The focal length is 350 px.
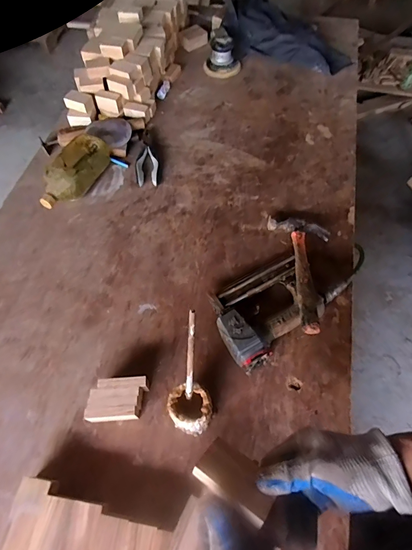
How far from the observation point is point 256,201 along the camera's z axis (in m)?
0.827

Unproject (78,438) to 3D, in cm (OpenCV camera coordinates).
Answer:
(-21.5, 27.4, 58.5)

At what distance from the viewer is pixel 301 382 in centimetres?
62.1

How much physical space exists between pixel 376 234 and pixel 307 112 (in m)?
0.824

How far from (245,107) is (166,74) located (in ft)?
0.850

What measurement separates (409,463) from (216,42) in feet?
3.660

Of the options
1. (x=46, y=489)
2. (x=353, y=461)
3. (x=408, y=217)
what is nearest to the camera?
(x=353, y=461)

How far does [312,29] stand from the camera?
3.421ft

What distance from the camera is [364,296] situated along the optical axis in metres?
1.475

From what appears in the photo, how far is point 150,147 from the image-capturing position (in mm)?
885

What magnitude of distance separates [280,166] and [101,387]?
66.2 centimetres

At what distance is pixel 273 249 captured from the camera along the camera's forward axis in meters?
0.771

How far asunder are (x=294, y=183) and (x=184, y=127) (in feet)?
1.110

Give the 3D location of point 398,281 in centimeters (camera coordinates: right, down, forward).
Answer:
(84.6, 2.8, 152.9)

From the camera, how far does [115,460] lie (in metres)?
0.567

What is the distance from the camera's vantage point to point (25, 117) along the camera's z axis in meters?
1.855

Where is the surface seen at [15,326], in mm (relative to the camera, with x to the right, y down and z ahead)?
(-372, 100, 679)

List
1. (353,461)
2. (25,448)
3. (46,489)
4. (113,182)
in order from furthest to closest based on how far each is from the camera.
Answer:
(113,182) > (25,448) > (46,489) > (353,461)

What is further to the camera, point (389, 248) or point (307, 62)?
point (389, 248)

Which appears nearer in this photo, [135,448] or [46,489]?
[46,489]

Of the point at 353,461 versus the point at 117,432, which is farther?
the point at 117,432

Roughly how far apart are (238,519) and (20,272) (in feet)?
2.065

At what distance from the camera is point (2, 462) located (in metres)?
0.563
